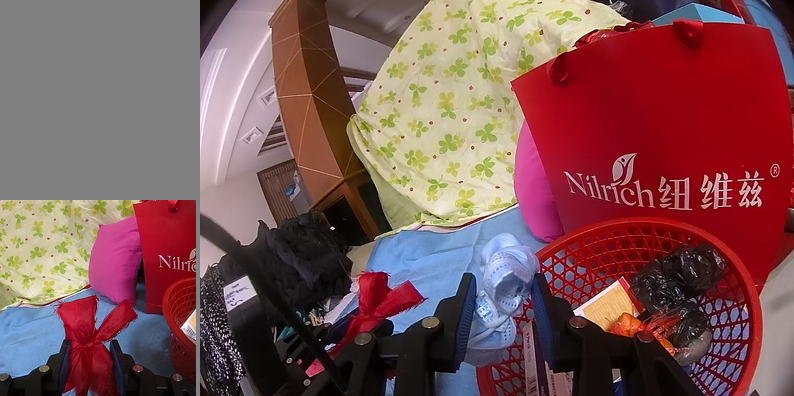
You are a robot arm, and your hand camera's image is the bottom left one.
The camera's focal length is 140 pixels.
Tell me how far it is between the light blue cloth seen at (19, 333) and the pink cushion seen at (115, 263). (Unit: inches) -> Roughly 19.9 inches.
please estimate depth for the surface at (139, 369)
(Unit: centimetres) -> The camera is 7.2 centimetres from the surface at (139, 369).
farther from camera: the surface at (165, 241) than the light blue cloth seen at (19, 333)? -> no
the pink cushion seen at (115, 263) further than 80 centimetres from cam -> no
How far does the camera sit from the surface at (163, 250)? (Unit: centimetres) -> Somewhere near 27.6 centimetres.
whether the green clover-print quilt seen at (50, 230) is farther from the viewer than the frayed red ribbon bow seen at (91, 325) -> yes
